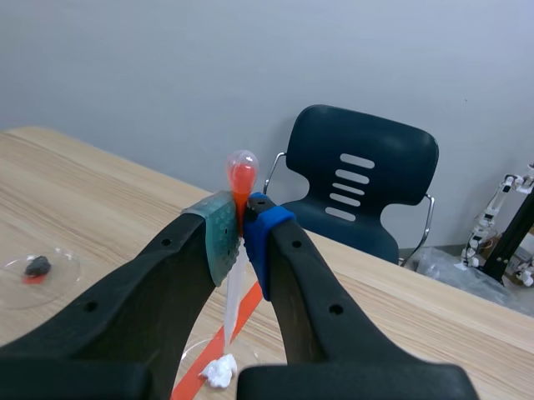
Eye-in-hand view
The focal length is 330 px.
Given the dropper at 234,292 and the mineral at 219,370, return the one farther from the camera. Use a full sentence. Of the dropper at 234,292 and the mineral at 219,370, the camera is farther from the mineral.
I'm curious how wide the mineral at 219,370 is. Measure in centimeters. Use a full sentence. The mineral at 219,370 measures 3.2 centimeters across.
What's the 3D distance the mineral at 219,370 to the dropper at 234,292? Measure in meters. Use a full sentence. As the crow flies, the mineral at 219,370 to the dropper at 234,292 is 0.205 meters.
